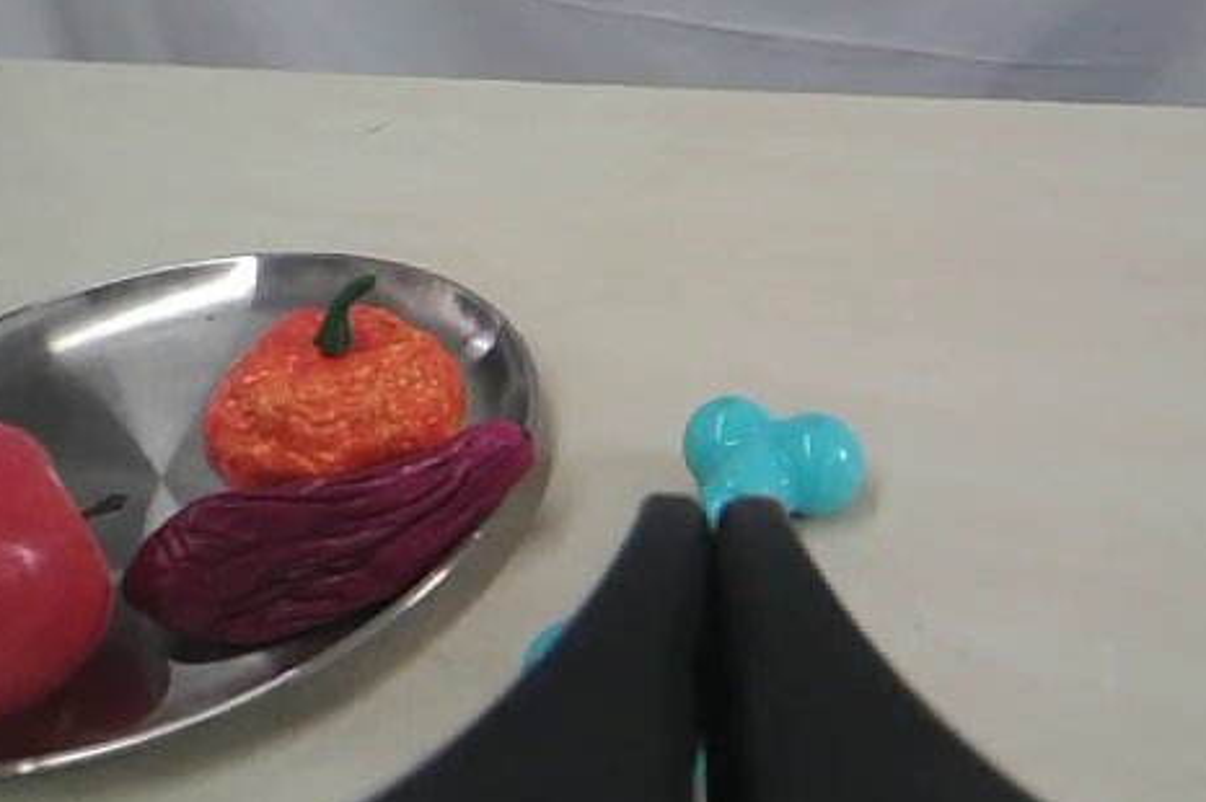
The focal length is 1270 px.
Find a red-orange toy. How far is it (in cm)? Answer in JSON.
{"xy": [342, 391], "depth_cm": 39.4}
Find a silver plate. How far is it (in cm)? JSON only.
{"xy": [107, 371], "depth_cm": 50.1}
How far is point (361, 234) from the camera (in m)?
0.596
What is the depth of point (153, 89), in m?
0.780
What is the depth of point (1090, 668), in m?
0.347
